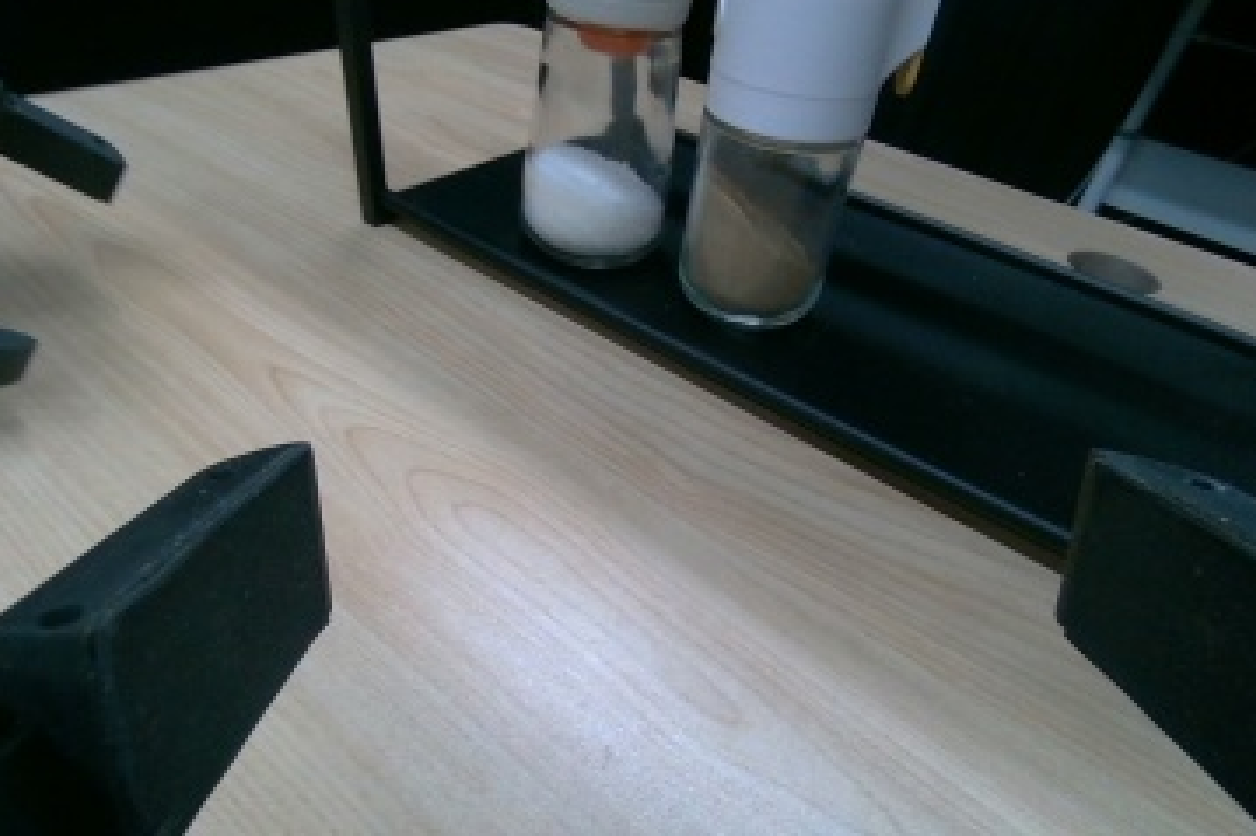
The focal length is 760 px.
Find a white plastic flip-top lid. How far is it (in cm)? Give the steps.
Location: (809, 50)
Edge pixels: (711, 69), (893, 69)
Size in the image = 893 − 711 = 182 px
Actual size ≈ 6.0 cm
Depth = focal length × actual size / size in the image = 760 × 6.0 / 182 = 25.1 cm
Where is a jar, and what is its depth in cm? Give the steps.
Location: (600, 152)
Edge pixels: (534, 120), (672, 137)
Size in the image = √((672 − 534)² + (137 − 120)²) = 139 px
Actual size ≈ 5.7 cm
Depth = focal length × actual size / size in the image = 760 × 5.7 / 139 = 31.2 cm
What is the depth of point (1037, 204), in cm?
49.5
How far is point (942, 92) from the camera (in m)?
1.95
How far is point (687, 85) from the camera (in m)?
0.61
